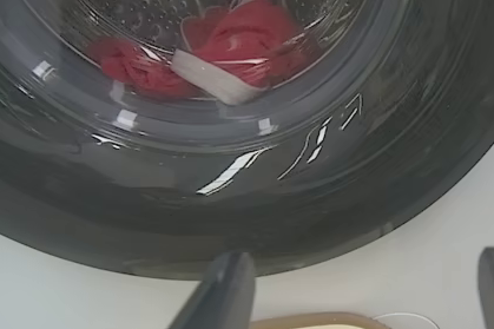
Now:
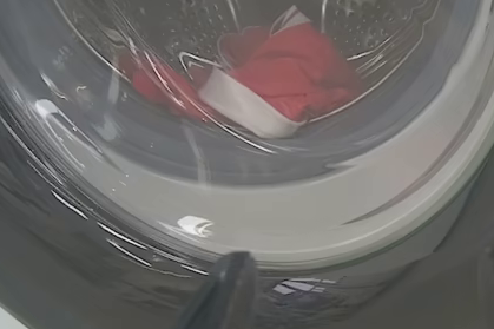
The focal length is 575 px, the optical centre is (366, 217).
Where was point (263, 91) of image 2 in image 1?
[225, 64]
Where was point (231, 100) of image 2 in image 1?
[196, 75]
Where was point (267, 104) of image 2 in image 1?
[229, 75]
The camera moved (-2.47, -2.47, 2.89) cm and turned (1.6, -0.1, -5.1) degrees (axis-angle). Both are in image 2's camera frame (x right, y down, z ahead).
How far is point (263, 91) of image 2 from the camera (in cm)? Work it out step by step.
Match in image 1: (225, 64)
Lens distortion: small
With the camera's turn undone = (225, 64) rotated by (-1.6, 0.1, 5.1) degrees = (240, 69)
Parallax in x = 240 - 263 = -23 px
Pixels from centre = 240 - 366 = -126 px
Depth = (focal length * move right - pixels from centre * move ahead) / parallax = (575 * (-2.47) - (-126) * 2.89) / (-23) = (-1420.25 - (-364.14)) / (-23) = -1056.11 / (-23) = 45.9 cm
